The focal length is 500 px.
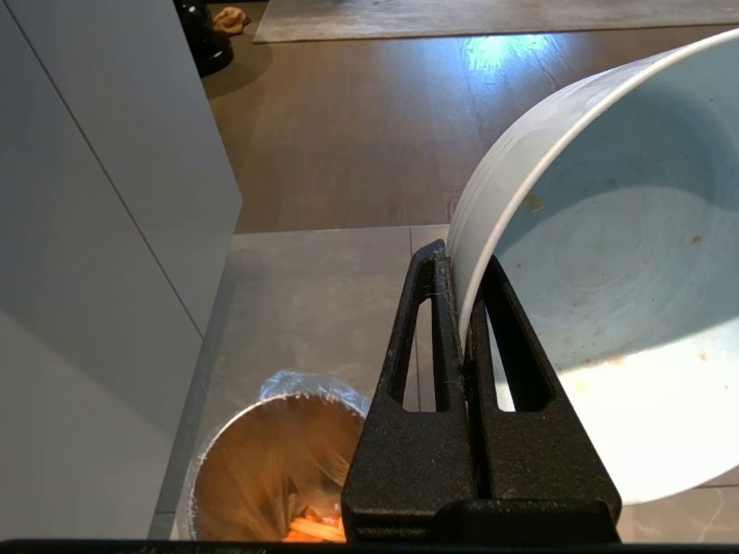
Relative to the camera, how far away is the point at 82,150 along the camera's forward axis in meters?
0.548

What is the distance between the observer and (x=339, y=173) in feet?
4.166

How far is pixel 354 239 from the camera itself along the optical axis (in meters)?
1.110

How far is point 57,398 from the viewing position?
0.500 metres

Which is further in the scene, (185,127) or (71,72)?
(185,127)

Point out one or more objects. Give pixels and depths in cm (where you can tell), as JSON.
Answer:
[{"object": "scraps", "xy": [309, 530], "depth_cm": 67.2}, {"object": "trash bin", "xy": [263, 470], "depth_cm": 59.2}, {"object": "dish", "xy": [687, 270]}]

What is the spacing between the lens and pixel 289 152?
1.344 meters

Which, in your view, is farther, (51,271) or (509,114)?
(509,114)

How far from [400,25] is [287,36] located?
16.49 inches

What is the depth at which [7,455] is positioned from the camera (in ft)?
1.439

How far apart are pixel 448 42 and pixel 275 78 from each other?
61.2cm

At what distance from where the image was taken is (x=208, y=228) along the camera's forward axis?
856 mm

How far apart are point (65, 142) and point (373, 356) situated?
1.857 feet

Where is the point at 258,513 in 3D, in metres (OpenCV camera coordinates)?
(-0.134, 0.289, 0.610)

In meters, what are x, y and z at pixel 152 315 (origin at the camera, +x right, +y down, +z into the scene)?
(-0.283, 0.052, 0.676)

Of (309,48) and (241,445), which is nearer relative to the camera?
(241,445)

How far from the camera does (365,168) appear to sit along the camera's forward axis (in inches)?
50.30

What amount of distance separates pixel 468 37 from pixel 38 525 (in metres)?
1.807
